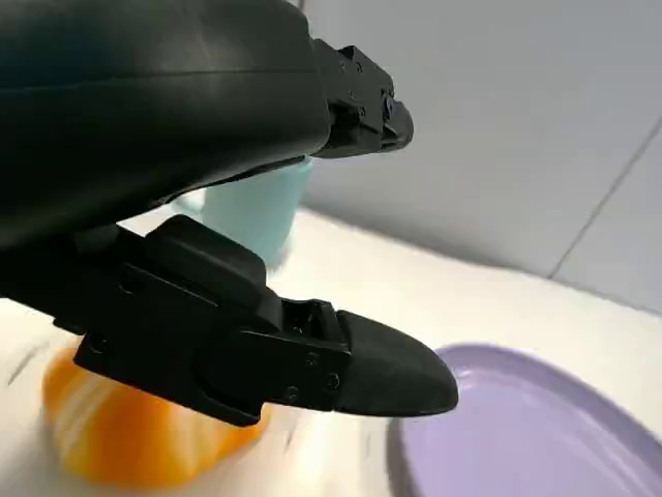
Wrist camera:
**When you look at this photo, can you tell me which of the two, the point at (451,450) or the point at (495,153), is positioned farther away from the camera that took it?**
The point at (495,153)

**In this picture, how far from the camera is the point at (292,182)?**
300 mm

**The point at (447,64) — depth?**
399 mm

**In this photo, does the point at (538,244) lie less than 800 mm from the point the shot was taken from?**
Yes

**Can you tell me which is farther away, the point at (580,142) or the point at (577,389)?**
The point at (580,142)

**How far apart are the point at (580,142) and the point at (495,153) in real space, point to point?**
84 mm

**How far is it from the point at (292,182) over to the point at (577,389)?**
257 mm

